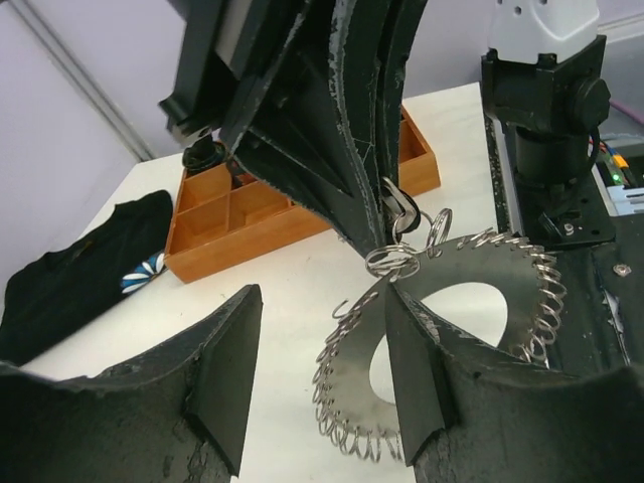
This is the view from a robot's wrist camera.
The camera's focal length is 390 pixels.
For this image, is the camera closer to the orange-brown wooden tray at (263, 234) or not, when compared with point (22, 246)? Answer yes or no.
yes
